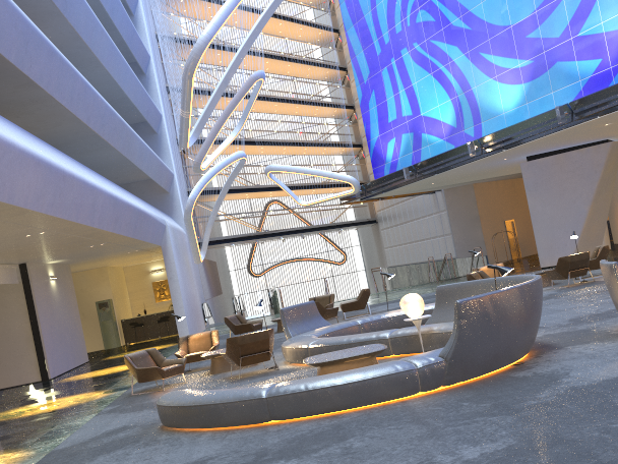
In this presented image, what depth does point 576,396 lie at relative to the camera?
855 cm

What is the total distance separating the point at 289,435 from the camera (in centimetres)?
942

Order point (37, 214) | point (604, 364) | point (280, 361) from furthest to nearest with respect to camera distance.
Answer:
point (280, 361) > point (37, 214) > point (604, 364)

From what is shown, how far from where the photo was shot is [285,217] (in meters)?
50.8

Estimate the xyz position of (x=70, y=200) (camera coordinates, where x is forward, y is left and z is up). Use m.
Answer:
(16.64, 4.43, 0.57)

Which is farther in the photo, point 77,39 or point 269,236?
point 269,236

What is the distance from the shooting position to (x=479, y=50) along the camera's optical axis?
31.7 meters

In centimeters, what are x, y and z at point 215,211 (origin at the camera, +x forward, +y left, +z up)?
(3561, 369, 82)

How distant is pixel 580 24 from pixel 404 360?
1892 cm

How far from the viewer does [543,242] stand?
109ft

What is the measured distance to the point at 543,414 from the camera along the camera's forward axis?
802 centimetres

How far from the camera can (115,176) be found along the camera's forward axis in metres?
35.5

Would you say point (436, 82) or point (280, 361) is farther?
point (436, 82)

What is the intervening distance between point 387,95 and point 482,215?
1061cm

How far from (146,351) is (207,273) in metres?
29.2

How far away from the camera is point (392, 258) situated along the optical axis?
190 ft

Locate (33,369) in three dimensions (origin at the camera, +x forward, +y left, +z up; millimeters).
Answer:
(25520, 7932, -3958)

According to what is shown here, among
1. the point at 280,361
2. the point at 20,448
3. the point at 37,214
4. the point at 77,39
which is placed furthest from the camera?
the point at 77,39

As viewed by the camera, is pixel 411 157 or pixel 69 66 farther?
pixel 411 157

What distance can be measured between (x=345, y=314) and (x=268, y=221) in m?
23.4

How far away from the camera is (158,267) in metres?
42.5

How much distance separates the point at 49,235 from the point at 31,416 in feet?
14.0

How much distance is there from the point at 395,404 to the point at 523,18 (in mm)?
21666
